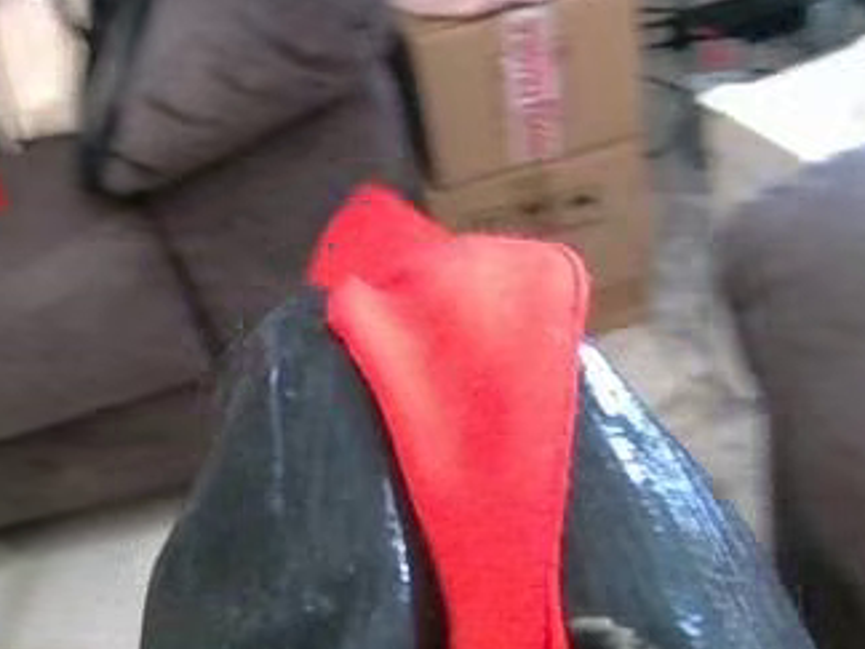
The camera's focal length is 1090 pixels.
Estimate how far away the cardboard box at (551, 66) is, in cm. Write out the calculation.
True size ≈ 21.3 cm
Opposite edges: (423, 99), (635, 46)
Size in pixels = √((635 - 423)² + (99 - 46)²) = 219 px
Depth = focal length × true size / size in pixels = 1090 × 21.3 / 219 = 106.0 cm
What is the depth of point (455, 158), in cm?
110.3
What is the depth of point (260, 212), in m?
0.925
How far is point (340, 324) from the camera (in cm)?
7.1
